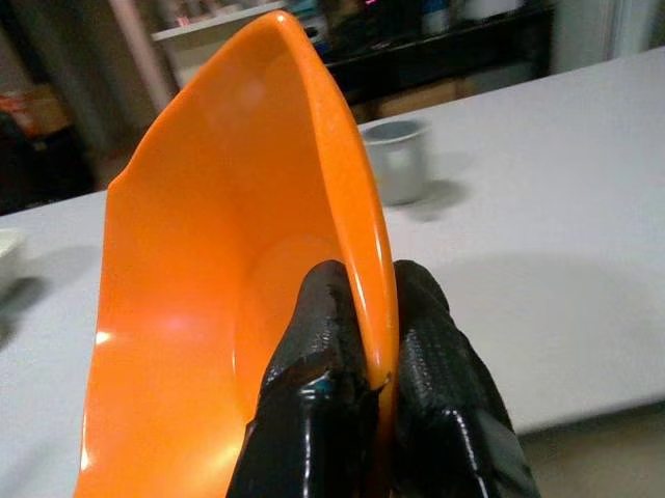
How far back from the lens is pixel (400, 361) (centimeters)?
6.3 cm.
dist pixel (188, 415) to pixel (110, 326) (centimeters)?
6.1 cm.
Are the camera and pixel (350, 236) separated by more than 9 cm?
No.
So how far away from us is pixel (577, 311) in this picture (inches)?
11.3 in.
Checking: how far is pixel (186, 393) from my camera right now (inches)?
7.6 in.
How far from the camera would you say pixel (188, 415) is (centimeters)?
18.9 cm.
